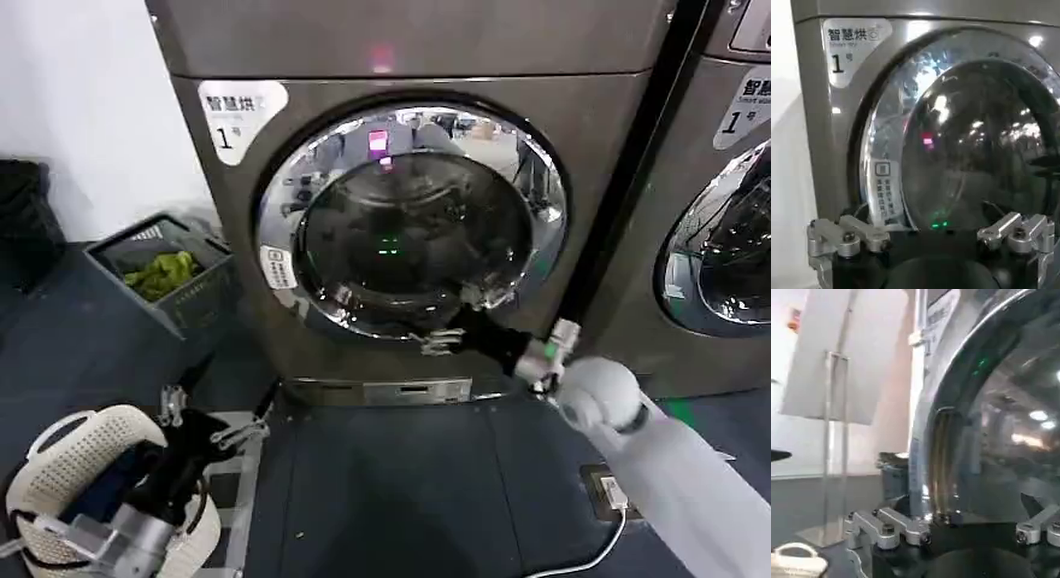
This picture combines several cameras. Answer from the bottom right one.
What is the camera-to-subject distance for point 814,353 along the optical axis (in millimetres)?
1485

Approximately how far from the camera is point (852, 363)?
1666 millimetres

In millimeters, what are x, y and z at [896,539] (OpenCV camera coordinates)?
(-9, 53, 131)

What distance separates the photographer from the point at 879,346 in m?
1.80

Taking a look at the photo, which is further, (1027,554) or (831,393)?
(831,393)

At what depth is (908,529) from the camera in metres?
0.14

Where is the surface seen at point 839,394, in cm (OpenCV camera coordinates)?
(-43.7, -22.5, 159.7)

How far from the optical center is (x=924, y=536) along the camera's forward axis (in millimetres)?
132

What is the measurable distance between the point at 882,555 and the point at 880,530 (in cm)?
1.4

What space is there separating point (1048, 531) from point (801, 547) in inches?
36.98

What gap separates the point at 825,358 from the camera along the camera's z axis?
1529 millimetres

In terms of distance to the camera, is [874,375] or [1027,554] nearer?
[1027,554]

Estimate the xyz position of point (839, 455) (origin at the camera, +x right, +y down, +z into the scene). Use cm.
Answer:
(-92.5, 27.7, 336.5)

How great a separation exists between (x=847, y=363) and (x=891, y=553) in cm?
163.0

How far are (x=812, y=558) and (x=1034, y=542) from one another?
33.54 inches

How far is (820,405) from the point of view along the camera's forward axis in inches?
59.99

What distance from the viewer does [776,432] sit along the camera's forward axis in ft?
10.80

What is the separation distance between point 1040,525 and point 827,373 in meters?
1.55

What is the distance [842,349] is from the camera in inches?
62.84

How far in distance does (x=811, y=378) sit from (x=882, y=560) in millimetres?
1504
